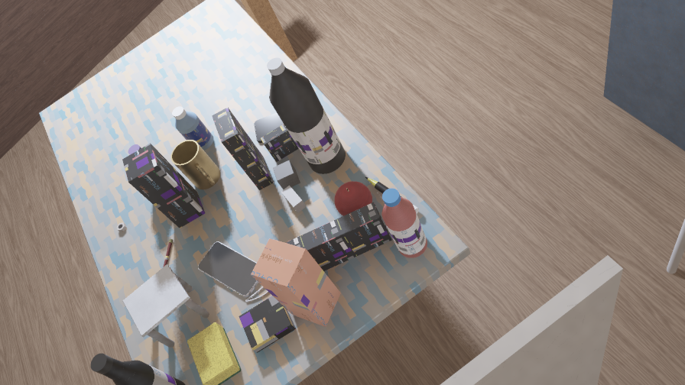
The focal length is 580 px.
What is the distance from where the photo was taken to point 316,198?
1278 millimetres

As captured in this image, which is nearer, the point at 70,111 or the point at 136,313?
the point at 136,313

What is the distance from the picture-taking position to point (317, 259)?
113.4 cm

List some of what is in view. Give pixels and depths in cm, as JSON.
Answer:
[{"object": "box", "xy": [279, 143], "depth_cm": 133.1}, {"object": "mug", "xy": [196, 167], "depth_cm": 131.2}, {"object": "bottle", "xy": [403, 224], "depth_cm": 102.6}, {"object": "phone", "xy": [229, 269], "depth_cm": 124.0}]

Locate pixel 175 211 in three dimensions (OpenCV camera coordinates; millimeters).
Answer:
(-377, 44, 1308)

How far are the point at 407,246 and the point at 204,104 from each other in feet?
2.49

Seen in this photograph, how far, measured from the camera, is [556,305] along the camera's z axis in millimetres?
592

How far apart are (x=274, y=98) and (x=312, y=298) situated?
1.281 ft

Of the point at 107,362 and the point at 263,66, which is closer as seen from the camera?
the point at 107,362

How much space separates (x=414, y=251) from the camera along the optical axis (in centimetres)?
111.3

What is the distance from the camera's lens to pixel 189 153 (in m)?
1.38

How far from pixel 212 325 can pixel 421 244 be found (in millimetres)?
442

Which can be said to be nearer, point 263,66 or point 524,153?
point 263,66

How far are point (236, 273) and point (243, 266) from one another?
0.02 metres

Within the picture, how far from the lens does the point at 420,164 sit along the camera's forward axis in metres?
2.36

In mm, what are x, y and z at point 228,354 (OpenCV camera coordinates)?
(-217, 308, 1103)

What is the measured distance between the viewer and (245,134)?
4.202ft

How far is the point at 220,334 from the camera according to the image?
113.2 centimetres
